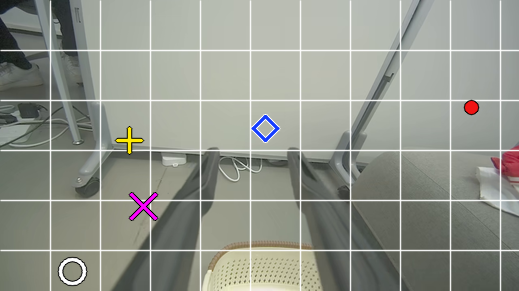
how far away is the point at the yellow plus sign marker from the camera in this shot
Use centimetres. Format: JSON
{"estimate_cm": 71.4}
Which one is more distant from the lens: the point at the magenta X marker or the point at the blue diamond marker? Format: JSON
{"estimate": "point at the blue diamond marker"}
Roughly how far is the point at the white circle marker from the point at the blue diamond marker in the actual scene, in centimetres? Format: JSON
{"estimate_cm": 67.4}
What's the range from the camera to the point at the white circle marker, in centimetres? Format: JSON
{"estimate_cm": 42.4}
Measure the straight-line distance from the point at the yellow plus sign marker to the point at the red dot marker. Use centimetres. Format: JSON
{"estimate_cm": 146.2}
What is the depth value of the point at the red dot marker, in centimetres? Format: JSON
{"estimate_cm": 86.2}
